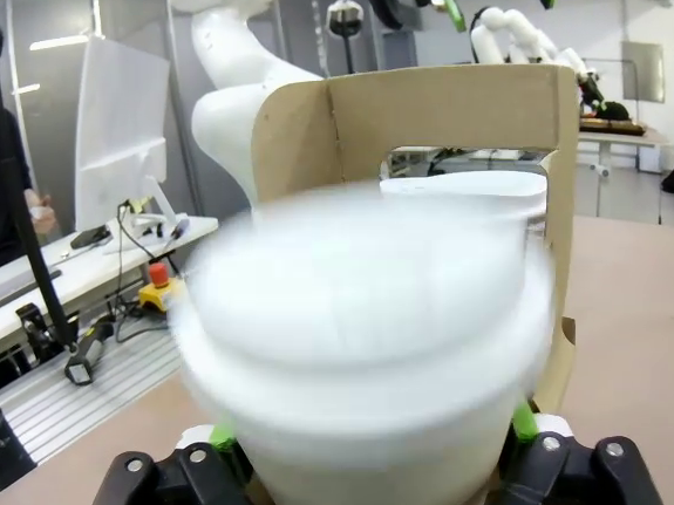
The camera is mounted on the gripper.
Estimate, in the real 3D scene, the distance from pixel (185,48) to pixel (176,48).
10.0 cm
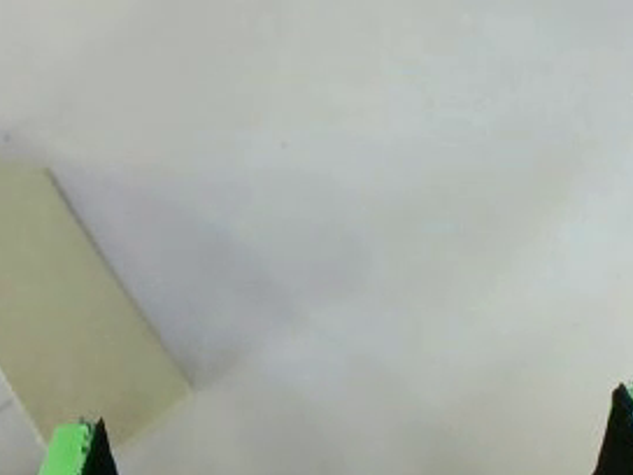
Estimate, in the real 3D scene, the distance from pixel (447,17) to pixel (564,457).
13.1 cm
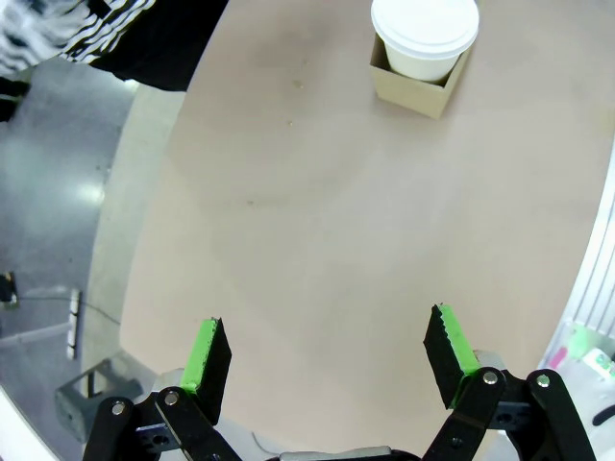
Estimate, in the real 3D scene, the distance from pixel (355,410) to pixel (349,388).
3.5 cm
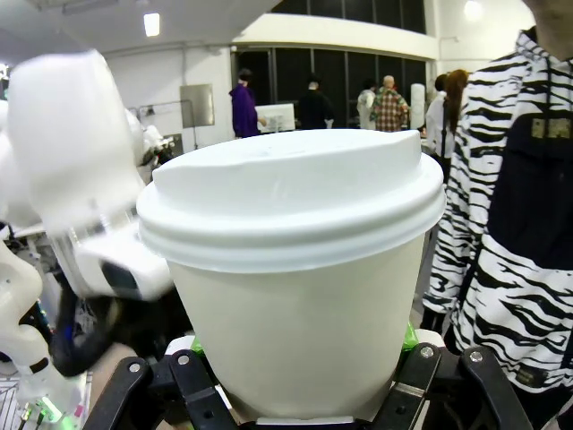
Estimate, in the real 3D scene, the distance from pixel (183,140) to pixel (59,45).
308.7 cm
